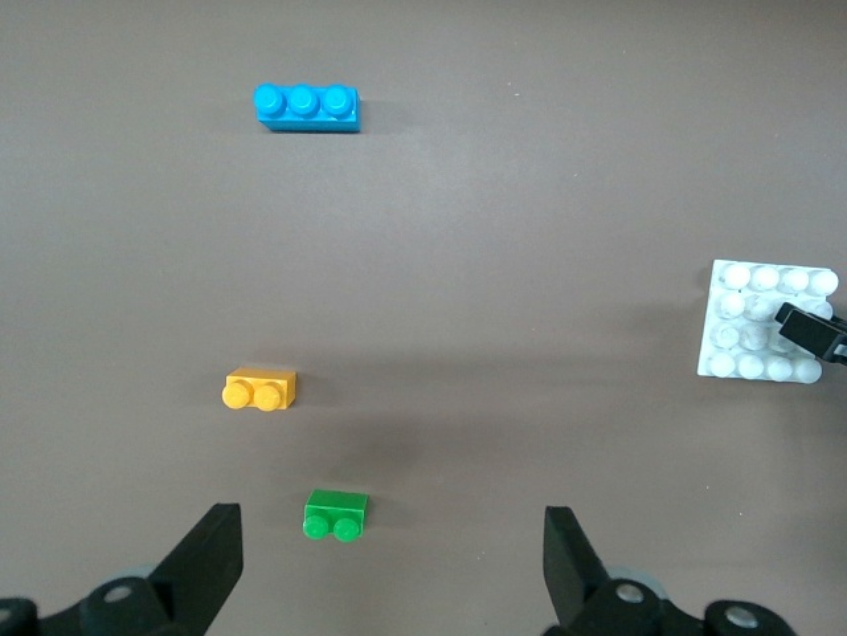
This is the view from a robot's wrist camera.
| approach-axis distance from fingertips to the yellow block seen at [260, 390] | 0.343 m |
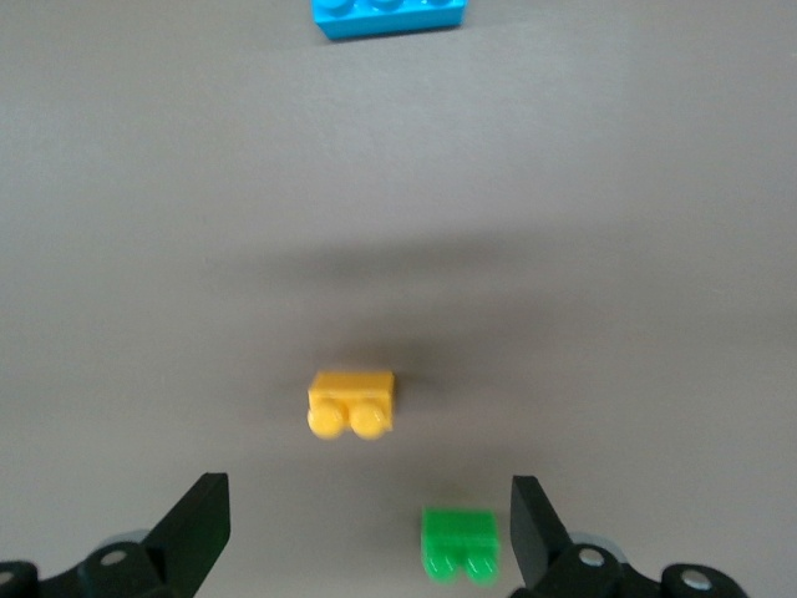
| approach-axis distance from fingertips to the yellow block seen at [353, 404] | 0.197 m |
